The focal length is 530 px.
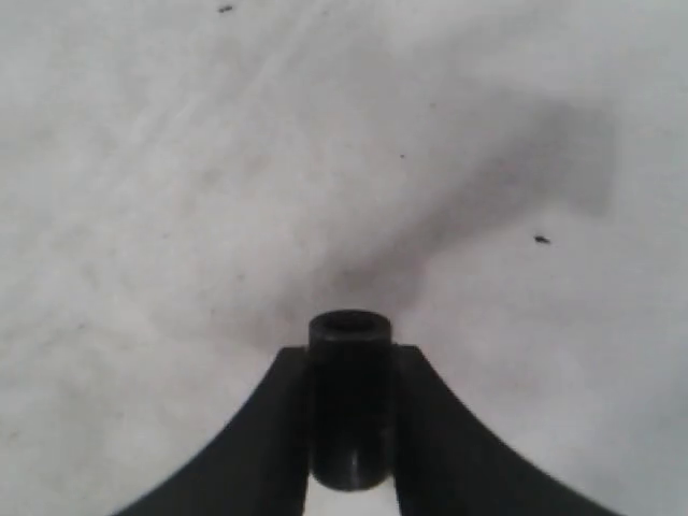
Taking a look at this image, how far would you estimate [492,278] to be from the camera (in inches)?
5.47

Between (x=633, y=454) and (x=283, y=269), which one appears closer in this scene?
(x=283, y=269)

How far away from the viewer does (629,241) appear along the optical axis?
141 millimetres

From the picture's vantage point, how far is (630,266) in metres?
0.14

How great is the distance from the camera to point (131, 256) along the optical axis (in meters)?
0.12

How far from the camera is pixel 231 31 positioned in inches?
4.39

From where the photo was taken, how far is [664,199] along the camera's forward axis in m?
0.14

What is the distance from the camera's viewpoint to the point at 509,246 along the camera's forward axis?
0.14m

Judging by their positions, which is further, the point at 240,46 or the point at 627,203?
the point at 627,203

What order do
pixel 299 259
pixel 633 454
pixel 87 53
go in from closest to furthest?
pixel 87 53 < pixel 299 259 < pixel 633 454

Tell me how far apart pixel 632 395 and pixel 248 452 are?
128 millimetres

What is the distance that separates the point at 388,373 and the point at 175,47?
79 millimetres

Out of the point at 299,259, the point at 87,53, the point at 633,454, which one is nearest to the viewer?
the point at 87,53

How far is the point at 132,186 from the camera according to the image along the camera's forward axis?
0.12 metres

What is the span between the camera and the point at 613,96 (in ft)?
0.42

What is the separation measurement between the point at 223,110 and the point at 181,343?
0.188 ft

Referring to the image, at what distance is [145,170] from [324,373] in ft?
0.19

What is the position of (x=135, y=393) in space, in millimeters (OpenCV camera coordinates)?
(-52, 39, 132)

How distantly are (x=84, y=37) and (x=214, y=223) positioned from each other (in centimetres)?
4.6

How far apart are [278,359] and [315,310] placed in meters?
0.03

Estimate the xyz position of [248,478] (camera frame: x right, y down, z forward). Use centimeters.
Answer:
(-1.2, 3.1, 6.8)

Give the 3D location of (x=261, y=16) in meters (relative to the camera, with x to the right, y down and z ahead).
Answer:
(-0.017, -0.046, 0.112)
